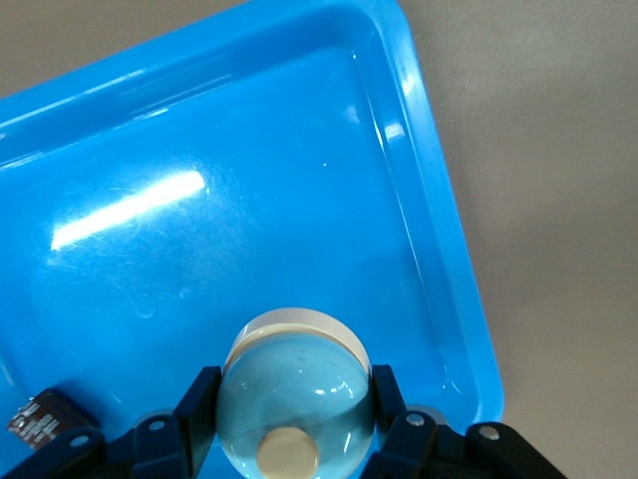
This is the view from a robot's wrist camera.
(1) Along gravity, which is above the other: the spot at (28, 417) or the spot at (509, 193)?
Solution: the spot at (28, 417)
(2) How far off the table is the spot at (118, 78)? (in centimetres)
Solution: 3.5 cm
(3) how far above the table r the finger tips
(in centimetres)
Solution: 8.1 cm
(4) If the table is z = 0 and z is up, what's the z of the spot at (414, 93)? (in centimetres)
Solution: 3.1 cm
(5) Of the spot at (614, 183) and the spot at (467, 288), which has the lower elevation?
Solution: the spot at (614, 183)
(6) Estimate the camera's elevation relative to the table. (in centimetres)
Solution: 22.9 cm
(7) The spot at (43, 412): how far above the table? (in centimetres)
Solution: 2.3 cm
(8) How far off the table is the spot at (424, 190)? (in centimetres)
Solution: 3.1 cm
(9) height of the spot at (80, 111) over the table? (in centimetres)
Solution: 2.4 cm
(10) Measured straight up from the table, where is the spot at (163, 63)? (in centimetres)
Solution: 3.4 cm
